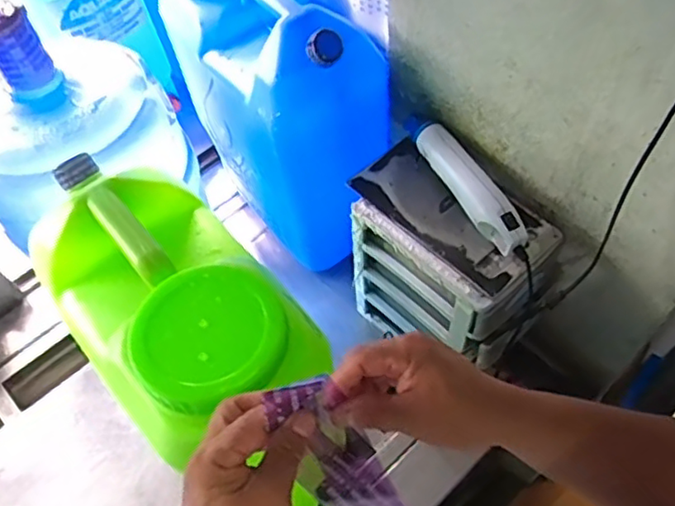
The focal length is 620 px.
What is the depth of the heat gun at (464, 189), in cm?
73.6
